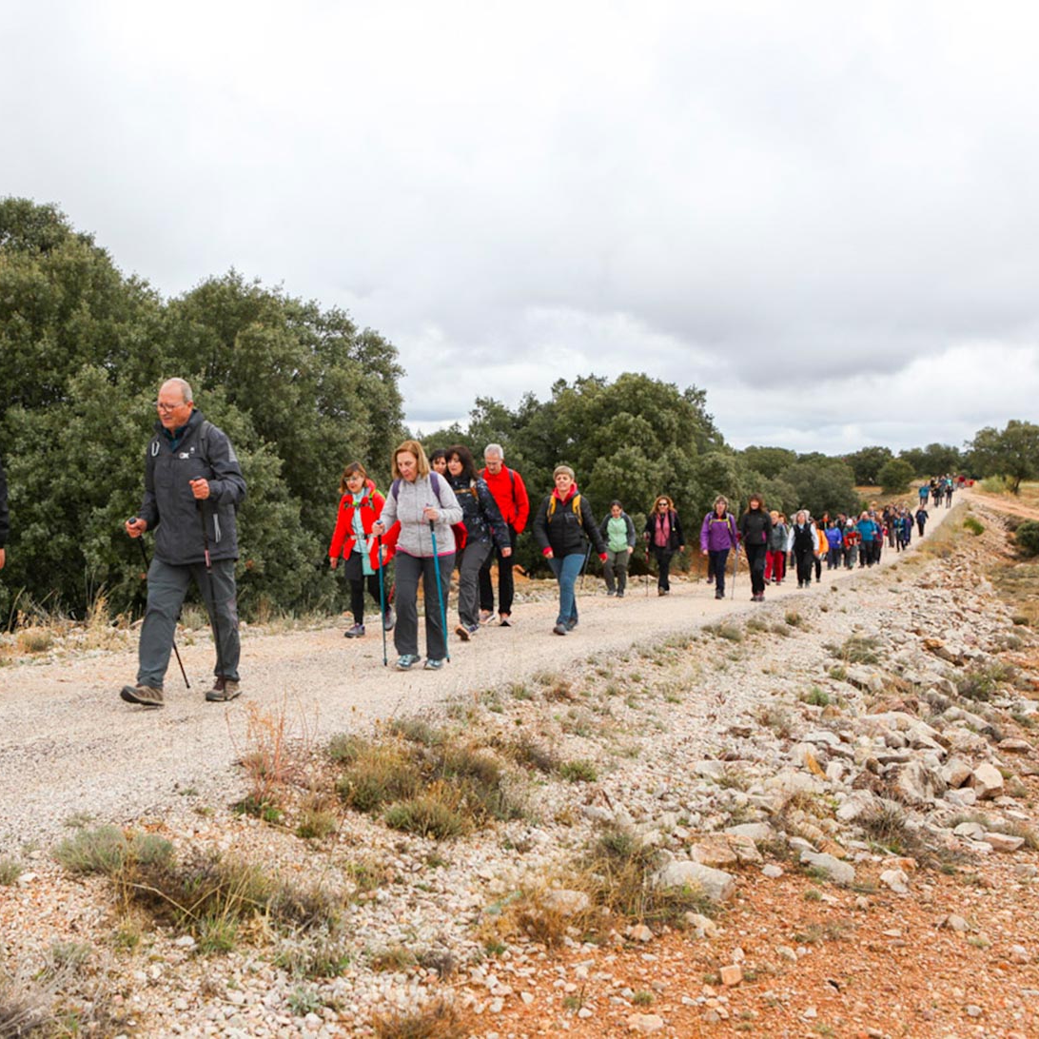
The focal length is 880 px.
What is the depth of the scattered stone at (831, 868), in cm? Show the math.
Edge pixels: (800, 854), (854, 879)
True size ≈ 38.1 cm
Size in pixels = √((854 - 800)² + (879 - 854)²) = 60 px
Depth = focal length × true size / size in pixels = 880 × 38.1 / 60 = 558.8 cm
